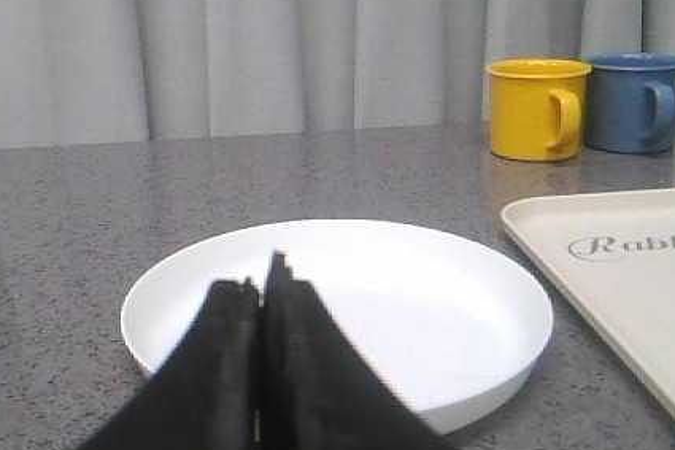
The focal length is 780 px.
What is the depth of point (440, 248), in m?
0.41
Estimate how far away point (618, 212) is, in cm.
47.3
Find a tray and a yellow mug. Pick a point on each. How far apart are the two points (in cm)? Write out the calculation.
Tray: pixel (664, 271), depth: about 39.4 cm
Yellow mug: pixel (537, 96), depth: about 58.3 cm
Difference in the image plane: about 10.3 cm
Depth difference = 58.3 - 39.4 = 18.9 cm
Distance = sqrt(difference in the image plane^2 + depth difference^2) = sqrt(10.3^2 + 18.9^2) = 21.5 cm
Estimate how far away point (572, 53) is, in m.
0.74
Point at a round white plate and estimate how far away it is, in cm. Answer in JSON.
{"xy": [448, 320], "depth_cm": 36.0}
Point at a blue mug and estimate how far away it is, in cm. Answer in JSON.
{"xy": [632, 100], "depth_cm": 59.9}
